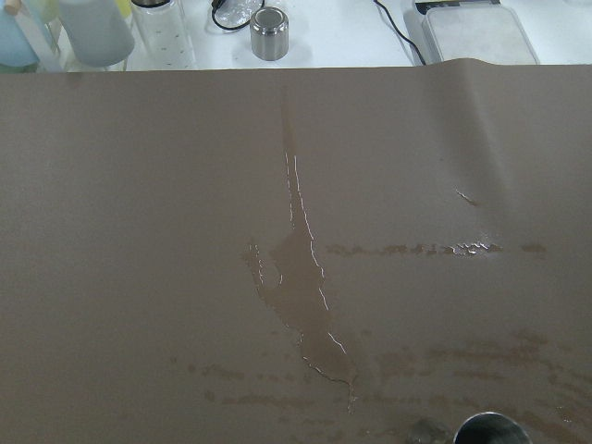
[INFO] the point at (249, 353) range from camera: 36.8 cm
[INFO] the point at (530, 371) range from camera: 36.8 cm
[INFO] the point at (369, 396) range from camera: 35.5 cm
